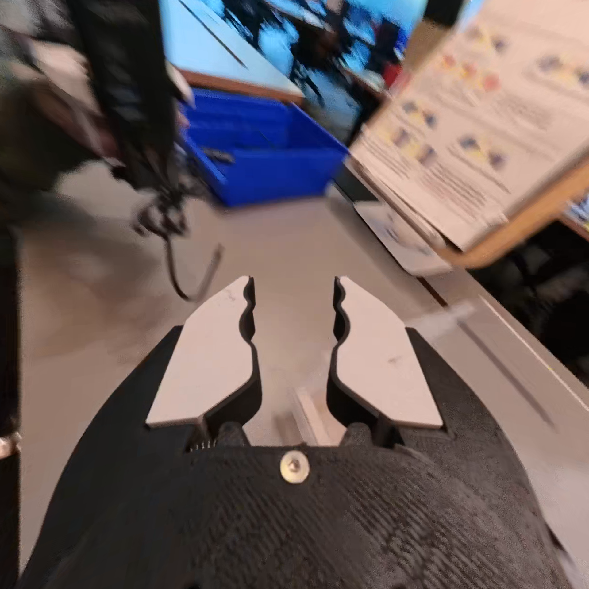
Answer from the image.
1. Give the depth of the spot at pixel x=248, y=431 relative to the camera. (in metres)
The spot at pixel x=248, y=431 sits about 0.250 metres away.
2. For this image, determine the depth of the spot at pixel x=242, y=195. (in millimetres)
Roughly 447 millimetres.
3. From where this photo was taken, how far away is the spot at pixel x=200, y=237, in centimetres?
About 38.7 centimetres from the camera.
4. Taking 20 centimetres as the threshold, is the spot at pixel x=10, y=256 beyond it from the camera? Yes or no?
yes
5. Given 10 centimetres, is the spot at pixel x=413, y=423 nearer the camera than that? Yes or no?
yes
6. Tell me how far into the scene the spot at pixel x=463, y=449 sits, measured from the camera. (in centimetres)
About 5.7 centimetres from the camera.
